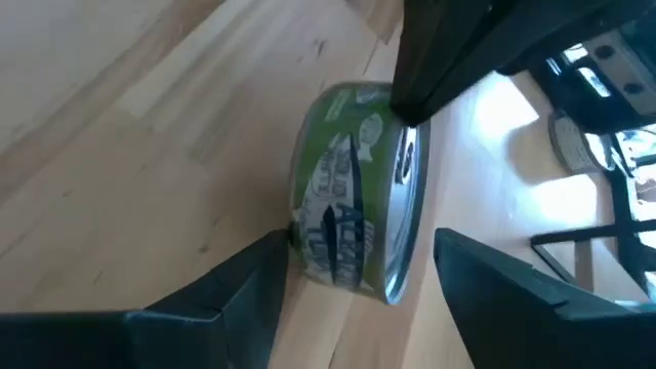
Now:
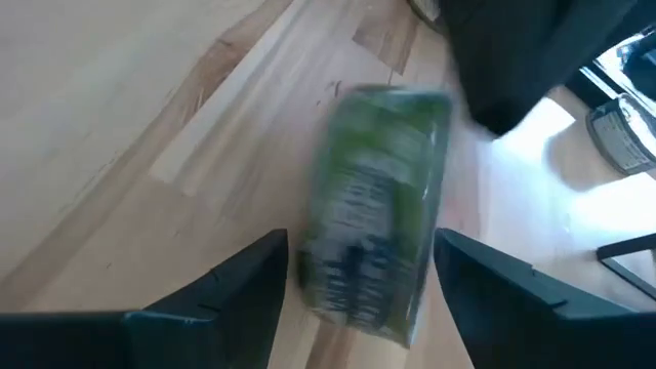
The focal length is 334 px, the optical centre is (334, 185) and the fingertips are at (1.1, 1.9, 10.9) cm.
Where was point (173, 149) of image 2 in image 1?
[146, 82]
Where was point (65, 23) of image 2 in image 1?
out of view
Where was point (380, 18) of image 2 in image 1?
out of view
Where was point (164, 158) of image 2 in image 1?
[136, 90]
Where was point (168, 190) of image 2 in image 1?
[137, 124]
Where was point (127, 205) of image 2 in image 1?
[92, 134]
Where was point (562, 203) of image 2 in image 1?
[511, 192]
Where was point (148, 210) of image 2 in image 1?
[114, 142]
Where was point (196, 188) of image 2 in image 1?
[167, 125]
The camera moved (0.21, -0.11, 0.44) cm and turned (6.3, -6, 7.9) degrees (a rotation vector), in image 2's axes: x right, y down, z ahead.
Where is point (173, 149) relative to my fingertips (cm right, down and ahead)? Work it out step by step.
In image 1: (146, 82)
Lens distortion: small, but there's too little parallax to triangulate reliably
Estimated depth: about 13.6 cm
Right of the camera = (x - centre x) * depth / focal length = (173 - 334) * 13.6 / 334 = -6.6 cm
Down from the camera = (y - centre y) * depth / focal length = (149 - 185) * 13.6 / 334 = -1.5 cm
Offset = (right, down, depth) - fingertips = (-6.6, -1.5, 13.6) - (1.1, 1.9, 10.9) = (-7.7, -3.4, 2.7) cm
Between the fingers? no
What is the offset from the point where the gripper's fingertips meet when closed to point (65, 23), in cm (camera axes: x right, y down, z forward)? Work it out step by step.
In image 1: out of view, so can't triangulate
Estimated depth: about 13.6 cm
Right of the camera: about -11.1 cm
Down from the camera: about -6.7 cm
Offset = (right, down, depth) - fingertips = (-11.1, -6.7, 13.6) - (1.1, 1.9, 10.9) = (-12.2, -8.6, 2.7) cm
Between the fingers? no
